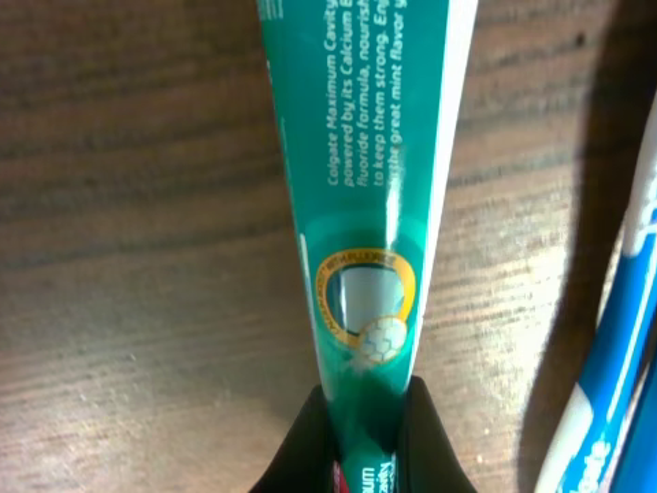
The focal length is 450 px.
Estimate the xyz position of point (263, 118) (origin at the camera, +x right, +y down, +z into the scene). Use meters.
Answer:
(-0.011, -0.022, 0.078)

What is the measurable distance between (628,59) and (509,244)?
3.7 cm

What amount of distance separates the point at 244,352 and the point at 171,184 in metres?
0.038

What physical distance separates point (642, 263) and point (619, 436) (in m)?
0.041

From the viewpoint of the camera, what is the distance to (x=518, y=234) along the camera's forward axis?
85 mm

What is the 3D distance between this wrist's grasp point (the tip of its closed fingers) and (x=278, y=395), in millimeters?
15

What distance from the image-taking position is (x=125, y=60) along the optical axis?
0.075 metres

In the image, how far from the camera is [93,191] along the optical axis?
0.273 ft

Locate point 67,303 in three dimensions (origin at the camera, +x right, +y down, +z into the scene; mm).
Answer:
(-53, 12, 92)

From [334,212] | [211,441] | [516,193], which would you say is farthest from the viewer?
[211,441]

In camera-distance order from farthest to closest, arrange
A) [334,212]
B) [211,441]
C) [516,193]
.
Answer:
[211,441] > [516,193] > [334,212]

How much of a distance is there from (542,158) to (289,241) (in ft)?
0.162

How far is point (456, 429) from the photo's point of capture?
103 millimetres

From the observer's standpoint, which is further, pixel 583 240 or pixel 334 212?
pixel 583 240

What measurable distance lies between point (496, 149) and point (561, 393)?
0.059m

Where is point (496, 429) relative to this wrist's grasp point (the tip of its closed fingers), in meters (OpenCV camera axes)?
(0.036, 0.009, 0.008)

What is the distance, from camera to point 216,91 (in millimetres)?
76

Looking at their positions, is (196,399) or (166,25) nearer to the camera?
(166,25)

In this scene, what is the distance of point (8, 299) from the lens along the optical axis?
0.301ft

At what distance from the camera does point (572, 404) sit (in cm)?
9.3

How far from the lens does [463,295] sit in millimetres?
90

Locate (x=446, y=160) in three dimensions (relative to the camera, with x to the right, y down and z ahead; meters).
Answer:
(0.021, -0.015, 0.079)

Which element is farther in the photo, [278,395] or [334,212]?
[278,395]

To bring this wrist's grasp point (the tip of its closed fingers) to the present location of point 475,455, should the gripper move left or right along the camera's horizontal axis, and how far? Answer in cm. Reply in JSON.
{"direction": "right", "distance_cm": 3.2}

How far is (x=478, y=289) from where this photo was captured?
89mm

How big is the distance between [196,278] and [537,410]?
82mm
